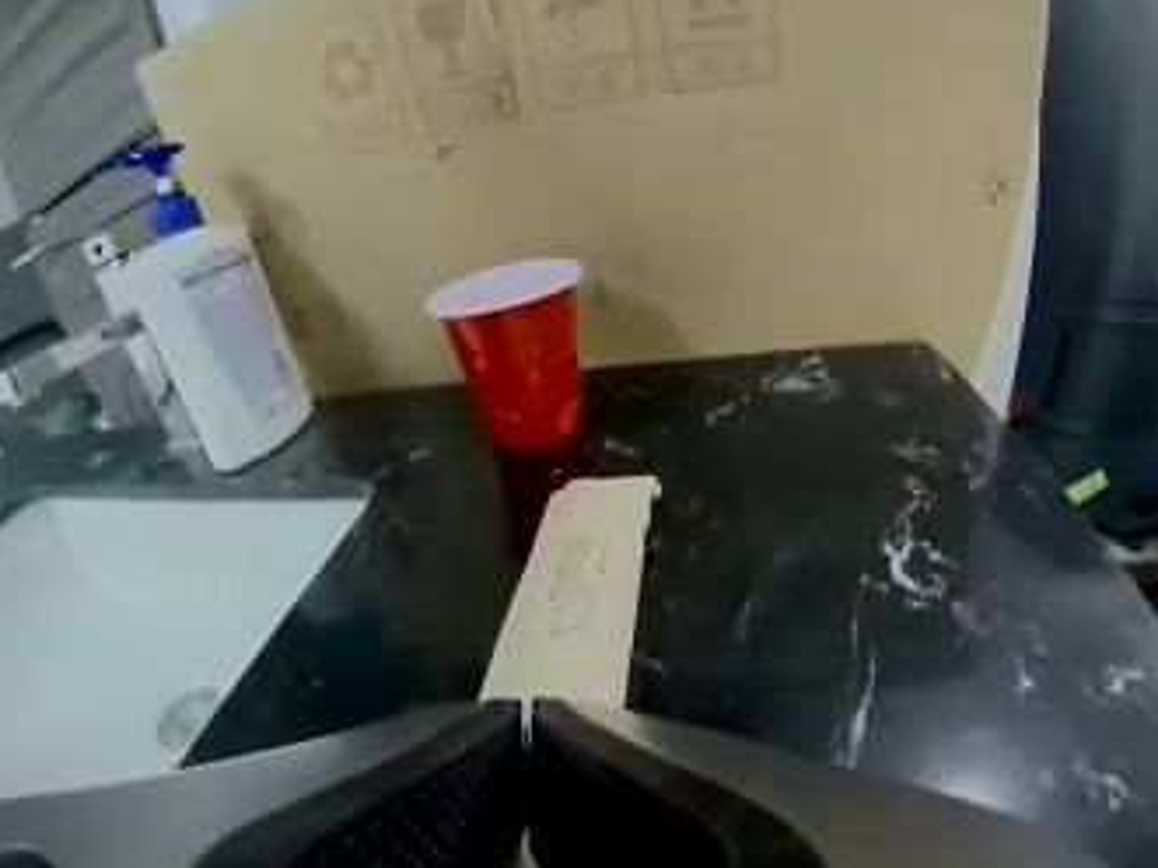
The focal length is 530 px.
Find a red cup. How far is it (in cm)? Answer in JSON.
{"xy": [516, 320], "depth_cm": 22.2}
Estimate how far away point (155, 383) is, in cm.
33.6
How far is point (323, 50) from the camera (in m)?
0.229
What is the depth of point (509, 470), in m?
0.249
